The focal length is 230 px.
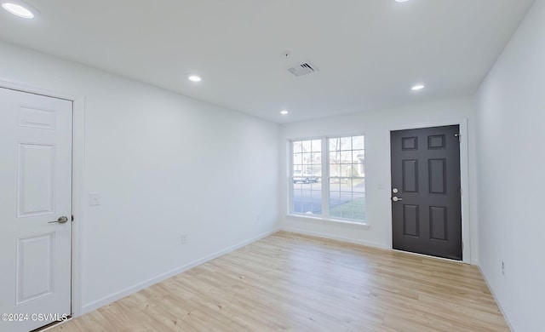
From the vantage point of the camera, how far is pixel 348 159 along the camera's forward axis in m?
4.69

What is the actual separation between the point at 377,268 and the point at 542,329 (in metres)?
1.90

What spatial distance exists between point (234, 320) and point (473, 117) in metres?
4.19

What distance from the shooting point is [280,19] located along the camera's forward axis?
1.69 meters

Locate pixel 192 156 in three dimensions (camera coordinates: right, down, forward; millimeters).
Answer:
(-1214, -148, 3498)

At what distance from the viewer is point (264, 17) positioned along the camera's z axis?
167cm

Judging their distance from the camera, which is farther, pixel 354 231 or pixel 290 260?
pixel 354 231

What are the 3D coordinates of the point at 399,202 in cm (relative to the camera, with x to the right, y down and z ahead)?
(224, 64, 407)

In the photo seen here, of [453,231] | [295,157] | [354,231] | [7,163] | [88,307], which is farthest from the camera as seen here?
[295,157]

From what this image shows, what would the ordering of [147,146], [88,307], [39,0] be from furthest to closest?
[147,146] > [88,307] > [39,0]

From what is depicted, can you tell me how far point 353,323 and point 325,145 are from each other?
3396 mm

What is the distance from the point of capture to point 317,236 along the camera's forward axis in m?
4.92

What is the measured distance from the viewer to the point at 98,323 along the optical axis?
7.20 ft

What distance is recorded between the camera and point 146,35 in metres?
1.88

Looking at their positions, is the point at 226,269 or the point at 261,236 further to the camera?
the point at 261,236

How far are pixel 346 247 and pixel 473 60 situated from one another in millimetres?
3268

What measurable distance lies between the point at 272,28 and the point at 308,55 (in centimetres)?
56

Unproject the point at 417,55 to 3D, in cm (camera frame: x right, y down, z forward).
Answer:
(140, -106, 223)

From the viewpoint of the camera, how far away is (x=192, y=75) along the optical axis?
267 cm

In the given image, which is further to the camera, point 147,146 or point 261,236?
point 261,236

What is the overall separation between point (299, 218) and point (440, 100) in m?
3.38

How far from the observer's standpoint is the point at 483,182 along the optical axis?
2984 mm

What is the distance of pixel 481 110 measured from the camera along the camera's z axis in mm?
3000
